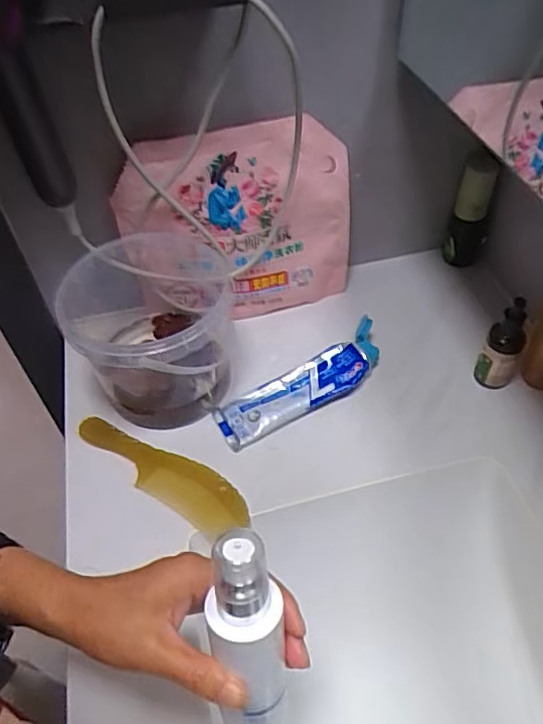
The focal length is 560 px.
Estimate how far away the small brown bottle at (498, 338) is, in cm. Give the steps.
Edge pixels: (520, 296), (488, 388)
True size: about 10.0 cm
Size in the image = sqrt((520 - 488)^2 + (388 - 296)^2) = 97 px
Distance from the camera = focal length * true size / size in the image = 560 * 10.0 / 97 = 57.7 cm
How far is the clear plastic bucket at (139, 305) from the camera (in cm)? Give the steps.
Edge pixels: (143, 233), (143, 428)
True size: about 20.4 cm
Size in the image = 428 - 233 = 195 px
Distance from the camera = focal length * true size / size in the image = 560 * 20.4 / 195 = 58.6 cm
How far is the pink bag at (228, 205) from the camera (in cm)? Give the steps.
Edge pixels: (109, 204), (351, 204)
True size: about 26.6 cm
Size in the image = 351 - 109 = 242 px
Distance from the camera = focal length * true size / size in the image = 560 * 26.6 / 242 = 61.6 cm
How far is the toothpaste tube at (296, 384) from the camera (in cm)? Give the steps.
Edge pixels: (225, 440), (375, 345)
True size: about 19.0 cm
Size in the image = sqrt((375 - 225)^2 + (440 - 345)^2) = 178 px
Distance from the camera = focal length * true size / size in the image = 560 * 19.0 / 178 = 59.8 cm
